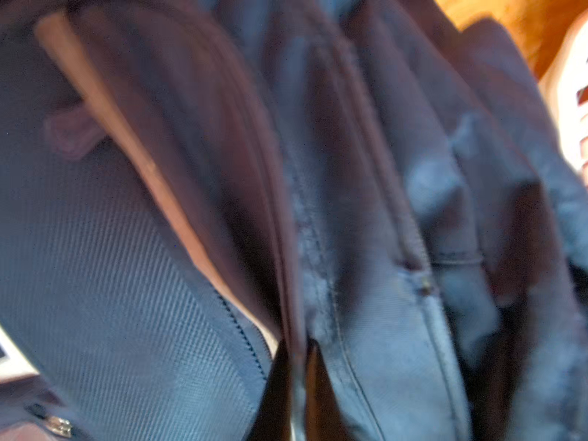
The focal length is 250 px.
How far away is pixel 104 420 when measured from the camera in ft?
0.43

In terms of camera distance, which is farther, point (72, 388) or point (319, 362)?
point (72, 388)

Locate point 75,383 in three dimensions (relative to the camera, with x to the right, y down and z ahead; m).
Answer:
(-0.106, 0.074, 0.124)

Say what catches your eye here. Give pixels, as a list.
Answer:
- navy fabric (129, 267)

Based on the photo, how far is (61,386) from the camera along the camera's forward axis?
0.412 feet

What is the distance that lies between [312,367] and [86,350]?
0.353 feet

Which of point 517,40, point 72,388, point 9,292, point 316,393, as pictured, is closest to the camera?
point 316,393

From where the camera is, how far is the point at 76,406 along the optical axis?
0.13 m

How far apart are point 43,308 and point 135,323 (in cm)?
3.8

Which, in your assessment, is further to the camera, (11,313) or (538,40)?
(538,40)

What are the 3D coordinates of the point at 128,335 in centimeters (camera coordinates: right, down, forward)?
(-7.3, 4.7, 11.2)

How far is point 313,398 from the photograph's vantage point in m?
0.07

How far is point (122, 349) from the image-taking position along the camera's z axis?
114 mm

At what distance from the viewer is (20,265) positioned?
0.10 metres

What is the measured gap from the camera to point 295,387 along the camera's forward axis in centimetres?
8.0

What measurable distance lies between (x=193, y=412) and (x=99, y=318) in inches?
2.47

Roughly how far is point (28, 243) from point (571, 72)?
268 mm

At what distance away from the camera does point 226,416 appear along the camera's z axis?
125 mm
